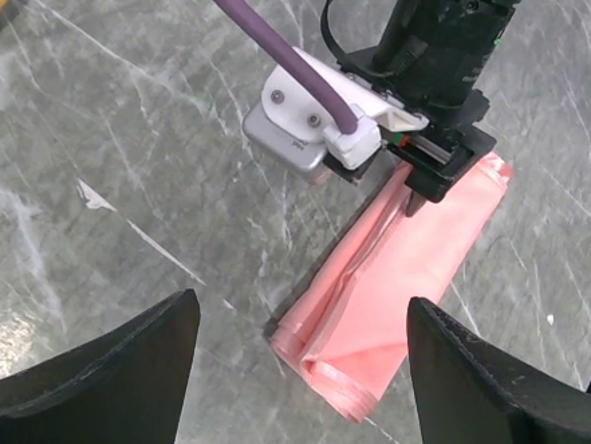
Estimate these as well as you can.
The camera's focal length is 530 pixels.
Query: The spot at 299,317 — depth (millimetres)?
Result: Roughly 344 millimetres.
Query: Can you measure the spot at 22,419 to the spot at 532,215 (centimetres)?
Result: Just about 47.0 centimetres.
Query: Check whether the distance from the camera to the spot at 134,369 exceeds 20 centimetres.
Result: no
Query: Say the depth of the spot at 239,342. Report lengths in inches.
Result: Estimated at 13.6 inches.
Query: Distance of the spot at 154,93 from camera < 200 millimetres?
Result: no
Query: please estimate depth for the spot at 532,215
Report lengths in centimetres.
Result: 46.3 centimetres or so.
